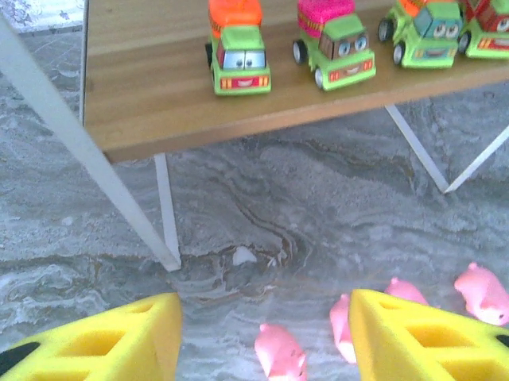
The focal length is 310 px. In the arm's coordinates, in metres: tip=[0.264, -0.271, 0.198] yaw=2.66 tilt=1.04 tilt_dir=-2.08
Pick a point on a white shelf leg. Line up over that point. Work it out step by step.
White shelf leg: pixel (20, 67)
Spot straight below the gripper: (254, 363)
Error right in the image ~ -0.082 m
Error up in the image ~ 0.069 m
Image right, in the arm's axes = (cos(yaw), sin(yaw)) = (cos(2.66), sin(2.66)) = (-0.886, 0.463)
Image up, in the arm's axes = (-sin(yaw), cos(yaw)) = (-0.463, -0.886)
Move = error right * image right + error up * image up = -0.082 * (-0.886, 0.463) + 0.069 * (-0.463, -0.886) = (0.041, -0.099) m
Goal = tip + move = (0.264, -0.271) + (0.041, -0.099) = (0.305, -0.370) m
Length of the move = sqrt(0.041**2 + (-0.099)**2) = 0.107 m
Lined up already (within 0.02 m)? 0.107 >= 0.02, so no
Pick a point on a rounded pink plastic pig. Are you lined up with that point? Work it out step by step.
Rounded pink plastic pig: pixel (281, 357)
Spot straight below the gripper: (254, 363)
Error right in the image ~ 0.019 m
Error up in the image ~ 0.002 m
Image right, in the arm's axes = (cos(yaw), sin(yaw)) = (cos(2.66), sin(2.66)) = (-0.886, 0.463)
Image up, in the arm's axes = (-sin(yaw), cos(yaw)) = (-0.463, -0.886)
Move = error right * image right + error up * image up = 0.019 * (-0.886, 0.463) + 0.002 * (-0.463, -0.886) = (-0.018, 0.007) m
Goal = tip + move = (0.264, -0.271) + (-0.018, 0.007) = (0.246, -0.264) m
Length of the move = sqrt((-0.018)**2 + 0.007**2) = 0.019 m
Lined up (within 0.02 m)? 0.019 < 0.02, so yes
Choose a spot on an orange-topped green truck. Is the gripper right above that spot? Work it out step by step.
Orange-topped green truck: pixel (239, 67)
Spot straight below the gripper: (254, 363)
Error right in the image ~ -0.010 m
Error up in the image ~ 0.111 m
Image right, in the arm's axes = (cos(yaw), sin(yaw)) = (cos(2.66), sin(2.66)) = (-0.886, 0.463)
Image up, in the arm's axes = (-sin(yaw), cos(yaw)) = (-0.463, -0.886)
Move = error right * image right + error up * image up = -0.010 * (-0.886, 0.463) + 0.111 * (-0.463, -0.886) = (-0.043, -0.103) m
Goal = tip + move = (0.264, -0.271) + (-0.043, -0.103) = (0.221, -0.374) m
Length of the move = sqrt((-0.043)**2 + (-0.103)**2) = 0.112 m
Lined up (within 0.02 m)? 0.112 >= 0.02, so no
